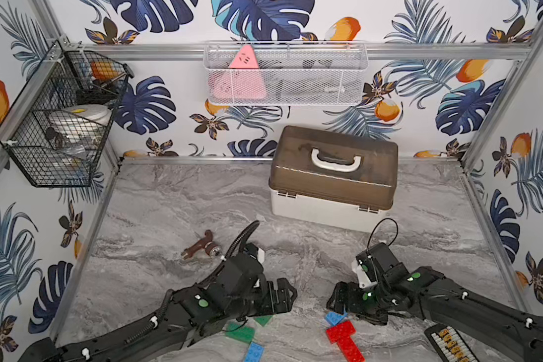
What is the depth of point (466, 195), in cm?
117.0
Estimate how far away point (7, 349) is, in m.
0.774
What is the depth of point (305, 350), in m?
0.857
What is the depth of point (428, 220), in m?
1.103
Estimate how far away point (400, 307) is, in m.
0.637
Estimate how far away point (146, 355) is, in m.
0.514
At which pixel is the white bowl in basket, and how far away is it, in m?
(101, 113), 0.851 m
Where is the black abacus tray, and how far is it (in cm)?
(447, 340), 85.0 cm
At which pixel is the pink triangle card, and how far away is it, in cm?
(238, 81), 88.3 cm
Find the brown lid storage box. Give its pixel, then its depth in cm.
(328, 178), 91.5 cm
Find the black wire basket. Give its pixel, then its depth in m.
(56, 134), 0.836 m
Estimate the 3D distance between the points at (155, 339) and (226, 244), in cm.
52.9
